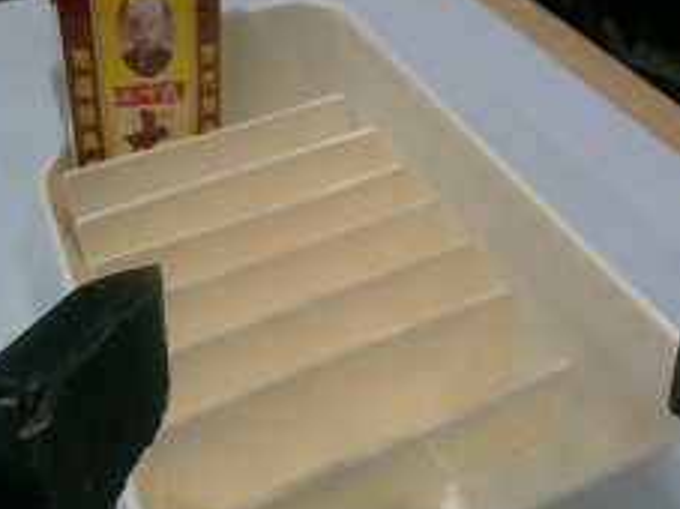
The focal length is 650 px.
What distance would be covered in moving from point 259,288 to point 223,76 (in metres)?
0.113

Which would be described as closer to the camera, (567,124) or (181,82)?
(181,82)

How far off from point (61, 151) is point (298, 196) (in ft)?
0.343

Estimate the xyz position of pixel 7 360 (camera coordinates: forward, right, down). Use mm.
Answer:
(70, -35, 11)

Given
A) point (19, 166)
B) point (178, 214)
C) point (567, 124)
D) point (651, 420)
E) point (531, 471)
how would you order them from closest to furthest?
point (651, 420) → point (531, 471) → point (178, 214) → point (19, 166) → point (567, 124)

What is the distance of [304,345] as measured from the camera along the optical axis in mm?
211

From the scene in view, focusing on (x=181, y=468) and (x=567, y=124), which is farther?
(x=567, y=124)

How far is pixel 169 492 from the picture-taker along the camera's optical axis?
186mm

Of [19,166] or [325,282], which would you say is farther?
[19,166]

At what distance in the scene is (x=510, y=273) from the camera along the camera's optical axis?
0.216 metres

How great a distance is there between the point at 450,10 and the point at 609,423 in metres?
0.364

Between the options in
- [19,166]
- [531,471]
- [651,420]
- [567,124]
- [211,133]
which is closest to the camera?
[651,420]

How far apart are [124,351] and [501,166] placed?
6.27 inches

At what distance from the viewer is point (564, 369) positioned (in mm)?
193

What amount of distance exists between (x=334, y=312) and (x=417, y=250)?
0.044m

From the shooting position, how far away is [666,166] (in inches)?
13.94

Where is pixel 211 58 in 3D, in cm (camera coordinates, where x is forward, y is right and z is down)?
(25.9, -5.0, -7.7)

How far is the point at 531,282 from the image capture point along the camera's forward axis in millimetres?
208

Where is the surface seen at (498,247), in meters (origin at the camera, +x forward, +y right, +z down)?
(0.219, 0.054, -0.002)

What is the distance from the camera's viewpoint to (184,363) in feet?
0.651

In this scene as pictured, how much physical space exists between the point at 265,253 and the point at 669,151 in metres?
0.255

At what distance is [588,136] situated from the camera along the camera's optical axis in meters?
0.372

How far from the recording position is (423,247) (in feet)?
0.784
